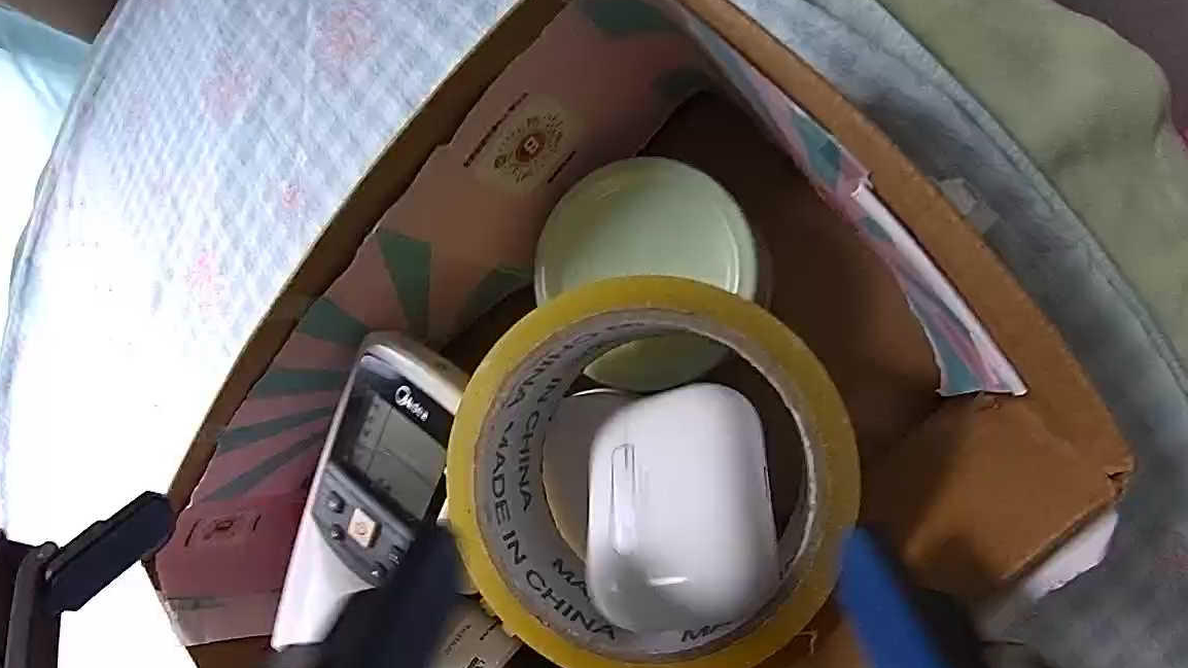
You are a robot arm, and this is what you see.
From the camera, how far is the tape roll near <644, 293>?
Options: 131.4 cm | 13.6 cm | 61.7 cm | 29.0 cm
13.6 cm
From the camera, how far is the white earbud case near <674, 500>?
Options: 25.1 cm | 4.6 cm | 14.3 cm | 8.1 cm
14.3 cm
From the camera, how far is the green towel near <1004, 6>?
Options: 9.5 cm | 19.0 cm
19.0 cm
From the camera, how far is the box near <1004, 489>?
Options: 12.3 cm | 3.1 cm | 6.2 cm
12.3 cm
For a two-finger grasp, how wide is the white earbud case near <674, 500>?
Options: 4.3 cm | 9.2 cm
4.3 cm
